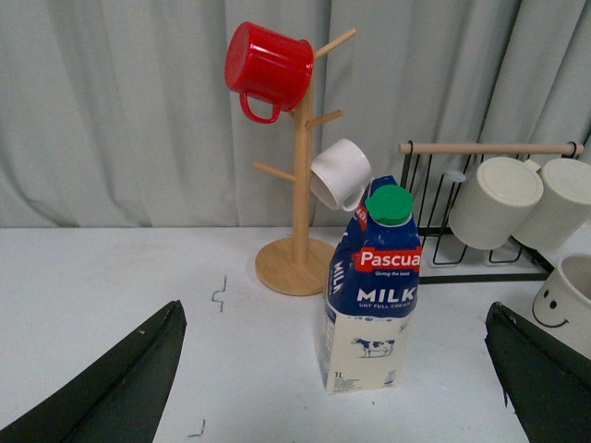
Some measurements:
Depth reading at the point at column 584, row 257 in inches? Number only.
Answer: 15.1
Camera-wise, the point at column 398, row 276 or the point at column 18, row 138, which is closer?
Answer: point at column 398, row 276
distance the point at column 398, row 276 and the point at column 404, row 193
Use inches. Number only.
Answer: 2.5
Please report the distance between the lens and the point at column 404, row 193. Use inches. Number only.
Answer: 10.8
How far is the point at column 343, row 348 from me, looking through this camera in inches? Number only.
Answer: 12.7
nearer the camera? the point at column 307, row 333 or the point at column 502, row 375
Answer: point at column 502, row 375
